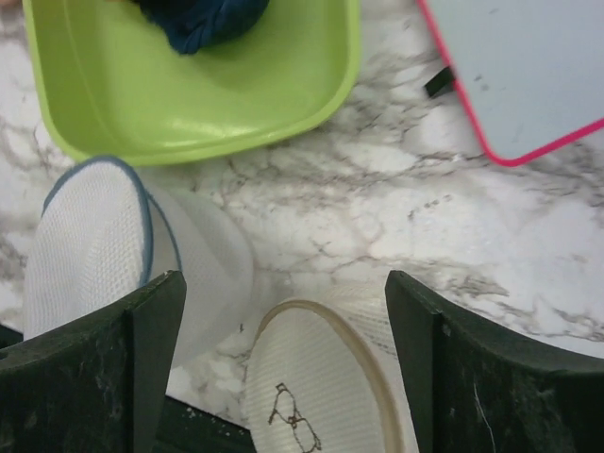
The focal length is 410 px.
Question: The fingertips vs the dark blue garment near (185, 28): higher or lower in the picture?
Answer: lower

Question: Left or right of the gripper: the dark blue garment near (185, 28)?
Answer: left

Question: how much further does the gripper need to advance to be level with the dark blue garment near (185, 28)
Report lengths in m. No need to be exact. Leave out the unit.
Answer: 0.27

